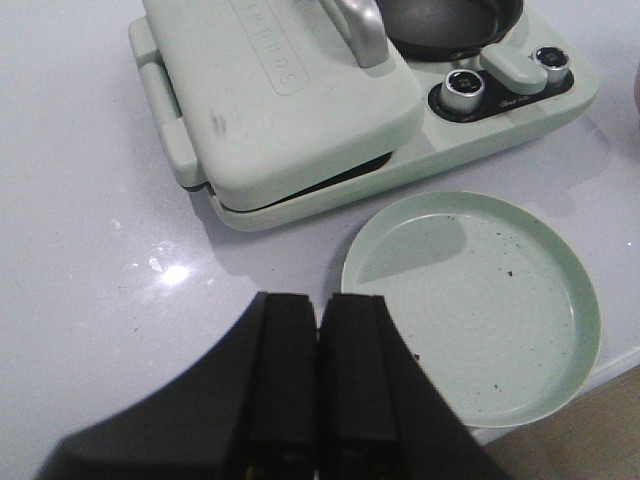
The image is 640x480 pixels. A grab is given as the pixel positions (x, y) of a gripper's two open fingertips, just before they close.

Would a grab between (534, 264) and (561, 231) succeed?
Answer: Yes

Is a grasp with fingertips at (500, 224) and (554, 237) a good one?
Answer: No

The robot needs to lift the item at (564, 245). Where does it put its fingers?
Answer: [[564, 343], [608, 368]]

